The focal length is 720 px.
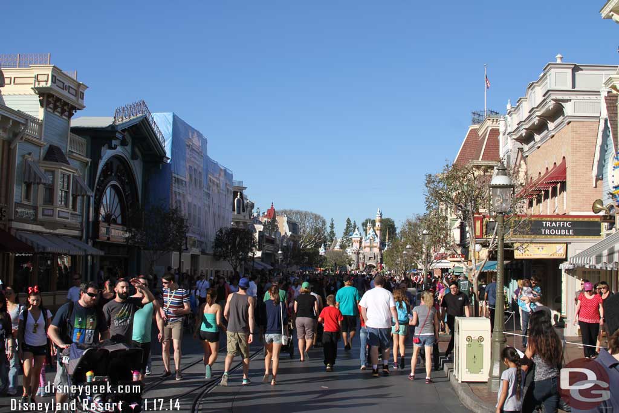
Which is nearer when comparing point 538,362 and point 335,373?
point 538,362

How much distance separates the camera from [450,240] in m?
27.1

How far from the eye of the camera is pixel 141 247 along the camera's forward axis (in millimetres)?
43375

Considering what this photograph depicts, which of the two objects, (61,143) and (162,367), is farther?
(61,143)

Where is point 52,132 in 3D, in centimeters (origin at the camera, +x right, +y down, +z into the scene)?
(-1134, -326, 3162)

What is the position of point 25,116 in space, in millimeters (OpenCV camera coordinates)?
(-10854, -3445, 27375)

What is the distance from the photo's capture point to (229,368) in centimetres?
1193

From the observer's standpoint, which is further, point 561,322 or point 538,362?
point 561,322

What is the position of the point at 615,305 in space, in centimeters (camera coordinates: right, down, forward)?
(385, 124, 901)

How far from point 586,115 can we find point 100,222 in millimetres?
23962

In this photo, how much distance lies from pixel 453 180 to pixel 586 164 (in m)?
5.17

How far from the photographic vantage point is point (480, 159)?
44875mm

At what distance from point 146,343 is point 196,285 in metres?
13.0

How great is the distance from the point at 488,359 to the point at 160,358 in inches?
287

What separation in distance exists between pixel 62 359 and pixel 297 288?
16.1 m

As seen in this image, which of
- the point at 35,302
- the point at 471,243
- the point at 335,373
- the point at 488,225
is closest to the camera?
the point at 35,302

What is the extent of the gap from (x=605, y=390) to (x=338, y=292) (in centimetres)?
1132

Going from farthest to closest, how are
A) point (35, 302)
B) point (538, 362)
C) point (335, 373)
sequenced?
point (335, 373), point (35, 302), point (538, 362)

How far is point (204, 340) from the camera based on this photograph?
12484 mm

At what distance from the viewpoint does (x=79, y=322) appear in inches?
338

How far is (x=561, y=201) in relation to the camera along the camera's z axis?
27.3 meters

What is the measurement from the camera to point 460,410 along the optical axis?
10148 millimetres

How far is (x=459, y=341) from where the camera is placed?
12094 mm
